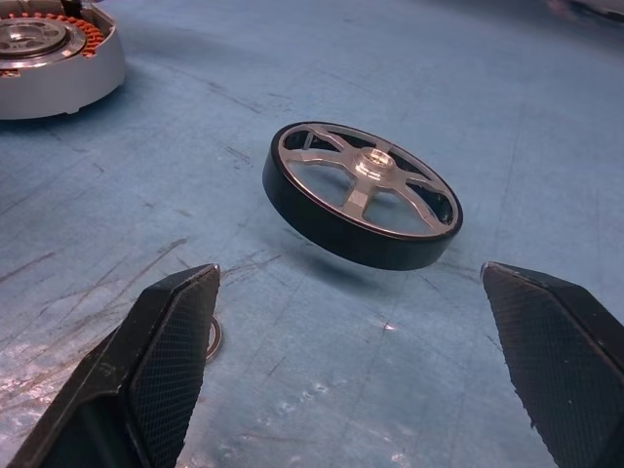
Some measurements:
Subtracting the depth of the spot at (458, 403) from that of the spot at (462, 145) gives 105 millimeters.
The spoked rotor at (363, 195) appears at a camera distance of 148 millimeters.
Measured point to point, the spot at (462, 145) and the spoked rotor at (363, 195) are 125 millimeters apart.
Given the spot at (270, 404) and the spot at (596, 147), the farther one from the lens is the spot at (596, 147).
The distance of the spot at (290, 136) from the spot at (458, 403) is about 126 millimeters.
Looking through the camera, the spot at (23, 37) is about 201 millimeters away.
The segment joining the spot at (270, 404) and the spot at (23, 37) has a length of 226 millimeters.
